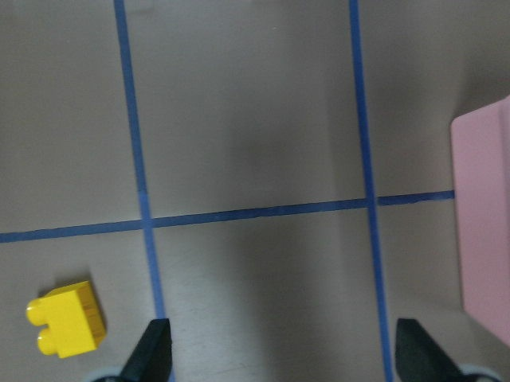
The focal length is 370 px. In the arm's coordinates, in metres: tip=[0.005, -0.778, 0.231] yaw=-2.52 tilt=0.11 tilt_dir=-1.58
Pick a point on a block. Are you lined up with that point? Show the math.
Block: at (75, 332)
Where the gripper would land: (256, 241)
Offset right in the image ≈ -0.179 m
Offset up in the image ≈ -0.081 m
Image right, in the arm's axes = (cos(yaw), sin(yaw)) = (cos(-2.52), sin(-2.52)) = (-0.813, -0.582)
Image up, in the arm's axes = (-sin(yaw), cos(yaw)) = (0.582, -0.813)
Move = offset right × image right + offset up × image up = -0.179 × (-0.813, -0.582) + (-0.081) × (0.582, -0.813) = (0.098, 0.170) m
New position = tip + move = (0.005, -0.778) + (0.098, 0.170) = (0.103, -0.608) m
Length of the move = √(0.098² + 0.170²) = 0.196 m
Lined up (within 0.02 m)? 0.196 ≥ 0.02, so no
